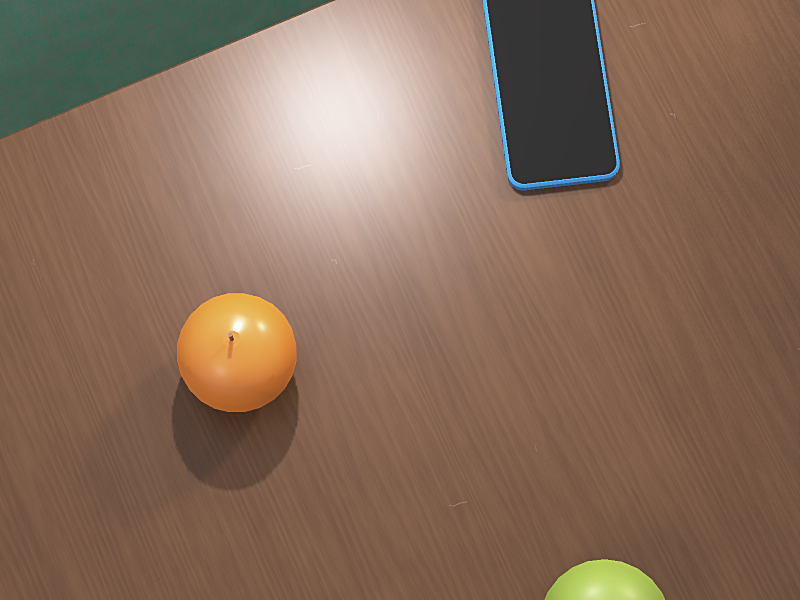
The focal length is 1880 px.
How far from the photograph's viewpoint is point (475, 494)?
111.4 cm

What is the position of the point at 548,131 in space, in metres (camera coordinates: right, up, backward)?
(0.092, 0.105, -1.166)

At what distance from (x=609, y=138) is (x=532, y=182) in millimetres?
56

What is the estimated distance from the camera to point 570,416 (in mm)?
1127

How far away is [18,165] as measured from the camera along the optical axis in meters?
1.172

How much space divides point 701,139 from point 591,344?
5.93 inches

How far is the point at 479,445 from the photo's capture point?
1.122 meters

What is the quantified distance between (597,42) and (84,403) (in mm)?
390

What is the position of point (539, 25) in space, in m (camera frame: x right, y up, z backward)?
(0.088, 0.173, -1.185)

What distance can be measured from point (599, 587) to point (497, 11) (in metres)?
0.377

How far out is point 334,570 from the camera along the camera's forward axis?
1.103 metres

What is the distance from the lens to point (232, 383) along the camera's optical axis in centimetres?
107.5

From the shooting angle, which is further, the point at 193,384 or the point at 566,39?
the point at 566,39

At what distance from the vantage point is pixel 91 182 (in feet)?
3.833

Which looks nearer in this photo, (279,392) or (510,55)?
(279,392)

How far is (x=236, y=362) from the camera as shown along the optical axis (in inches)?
42.20

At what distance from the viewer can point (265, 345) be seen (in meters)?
1.077

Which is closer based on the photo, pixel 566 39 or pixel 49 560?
pixel 49 560

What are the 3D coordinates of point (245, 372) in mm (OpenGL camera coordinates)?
(-88, -41, -1073)

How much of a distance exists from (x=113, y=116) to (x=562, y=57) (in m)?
0.285

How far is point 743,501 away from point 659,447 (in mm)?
58
